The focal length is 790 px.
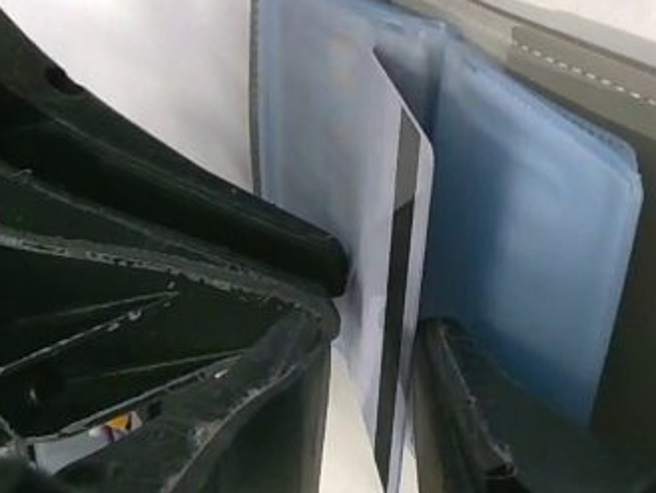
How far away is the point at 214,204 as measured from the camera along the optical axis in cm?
18.3

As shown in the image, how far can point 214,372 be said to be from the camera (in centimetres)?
18.2

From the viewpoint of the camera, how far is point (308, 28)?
7.35 inches

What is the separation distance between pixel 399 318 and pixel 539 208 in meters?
0.04

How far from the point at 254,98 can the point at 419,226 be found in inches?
4.01

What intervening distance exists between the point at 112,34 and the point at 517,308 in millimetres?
269

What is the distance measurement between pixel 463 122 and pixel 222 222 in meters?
0.07

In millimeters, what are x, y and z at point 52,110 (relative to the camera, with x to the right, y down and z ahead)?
(-61, -30, 177)

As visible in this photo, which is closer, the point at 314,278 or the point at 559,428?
the point at 559,428

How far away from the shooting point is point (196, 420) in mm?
90

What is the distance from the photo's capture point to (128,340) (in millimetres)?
181

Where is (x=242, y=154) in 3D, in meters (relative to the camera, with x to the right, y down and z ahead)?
(-0.027, -0.030, 0.256)

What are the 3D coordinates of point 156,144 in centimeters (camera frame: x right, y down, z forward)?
(-4.0, -2.4, 18.6)

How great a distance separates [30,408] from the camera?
0.18 meters

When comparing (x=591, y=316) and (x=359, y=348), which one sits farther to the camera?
(x=359, y=348)

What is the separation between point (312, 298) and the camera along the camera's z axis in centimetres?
17.5

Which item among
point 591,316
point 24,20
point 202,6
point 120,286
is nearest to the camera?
point 591,316

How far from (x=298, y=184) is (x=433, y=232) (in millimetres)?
65

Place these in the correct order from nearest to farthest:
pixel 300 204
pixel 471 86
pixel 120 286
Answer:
pixel 471 86
pixel 120 286
pixel 300 204

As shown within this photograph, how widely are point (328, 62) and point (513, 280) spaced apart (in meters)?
0.08

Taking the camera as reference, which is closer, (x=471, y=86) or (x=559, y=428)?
(x=559, y=428)

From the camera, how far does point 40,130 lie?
0.580 feet

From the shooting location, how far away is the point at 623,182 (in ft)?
0.34
